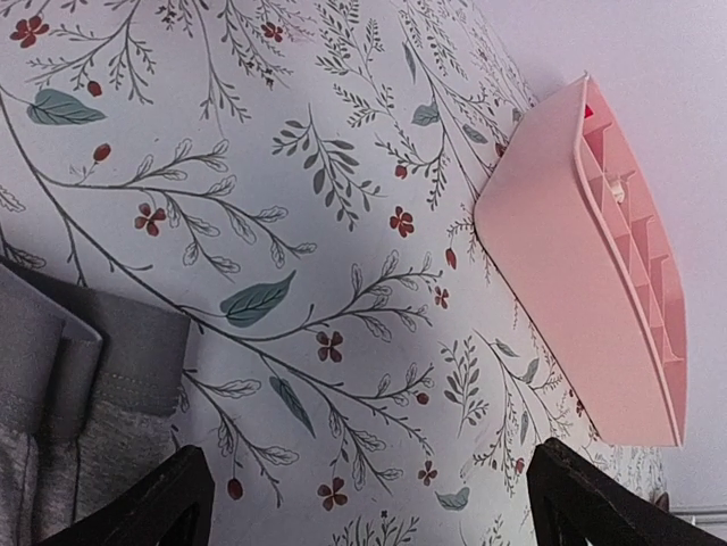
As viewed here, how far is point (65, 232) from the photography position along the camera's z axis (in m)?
0.104

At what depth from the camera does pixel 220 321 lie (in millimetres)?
133

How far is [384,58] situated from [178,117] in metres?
0.152

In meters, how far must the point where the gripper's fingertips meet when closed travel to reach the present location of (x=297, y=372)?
0.061

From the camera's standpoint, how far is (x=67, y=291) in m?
0.094

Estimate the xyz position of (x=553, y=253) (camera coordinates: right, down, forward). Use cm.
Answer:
(10.8, -1.0, 20.4)

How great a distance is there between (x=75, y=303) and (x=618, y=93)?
19.26 inches

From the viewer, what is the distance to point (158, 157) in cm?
13.1

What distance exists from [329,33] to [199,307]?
18.1cm

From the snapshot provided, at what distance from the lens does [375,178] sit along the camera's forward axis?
0.650ft

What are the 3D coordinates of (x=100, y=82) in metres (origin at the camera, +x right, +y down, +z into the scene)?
(-0.108, -0.076, 0.119)

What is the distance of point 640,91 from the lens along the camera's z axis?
0.320 metres

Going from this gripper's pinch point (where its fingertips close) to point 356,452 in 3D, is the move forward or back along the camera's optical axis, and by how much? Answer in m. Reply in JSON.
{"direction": "forward", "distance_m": 0.058}

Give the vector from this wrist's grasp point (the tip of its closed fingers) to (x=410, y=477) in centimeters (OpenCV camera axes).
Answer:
(2.0, 4.6, 7.2)

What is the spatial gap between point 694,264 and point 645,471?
300 millimetres

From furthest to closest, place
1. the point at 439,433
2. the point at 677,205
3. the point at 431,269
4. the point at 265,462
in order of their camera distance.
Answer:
the point at 677,205 → the point at 431,269 → the point at 439,433 → the point at 265,462

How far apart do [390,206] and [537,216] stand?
82 millimetres

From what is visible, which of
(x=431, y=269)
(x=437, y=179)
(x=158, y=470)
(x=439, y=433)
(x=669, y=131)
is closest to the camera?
(x=158, y=470)

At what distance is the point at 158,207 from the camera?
127mm

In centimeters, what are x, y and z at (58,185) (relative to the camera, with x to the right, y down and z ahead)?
(-10.8, -3.0, 10.4)

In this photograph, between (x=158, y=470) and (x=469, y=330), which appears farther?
(x=469, y=330)

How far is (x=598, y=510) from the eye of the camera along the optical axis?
6.0 centimetres

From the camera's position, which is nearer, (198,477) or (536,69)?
(198,477)

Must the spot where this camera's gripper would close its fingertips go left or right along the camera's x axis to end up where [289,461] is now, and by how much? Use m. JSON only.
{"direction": "left", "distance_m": 0.031}

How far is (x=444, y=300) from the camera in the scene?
0.207 meters

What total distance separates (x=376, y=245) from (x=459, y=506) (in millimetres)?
147

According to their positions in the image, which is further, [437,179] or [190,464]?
[437,179]
